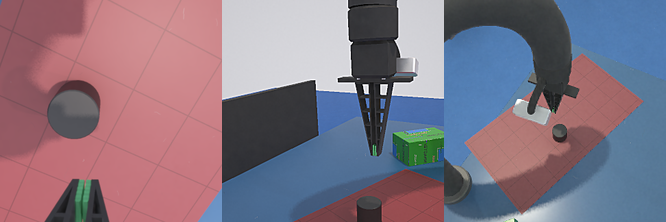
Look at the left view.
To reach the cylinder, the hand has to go left.
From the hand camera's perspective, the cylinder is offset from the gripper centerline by 0.014 m up.
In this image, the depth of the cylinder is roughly 0.191 m.
